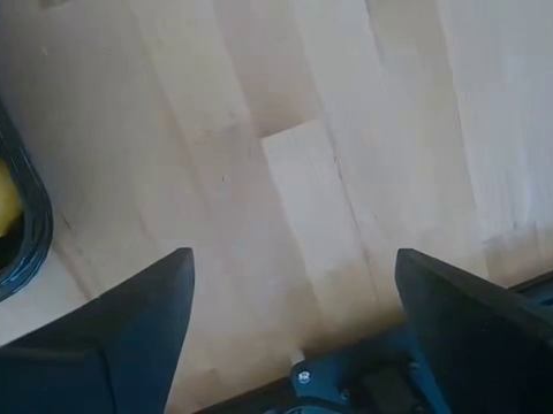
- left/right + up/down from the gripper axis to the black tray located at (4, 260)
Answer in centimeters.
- You'd move 17.0 centimeters to the left and 5.3 centimeters down.
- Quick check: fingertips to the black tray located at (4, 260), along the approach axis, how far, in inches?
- Roughly 4.0 inches.
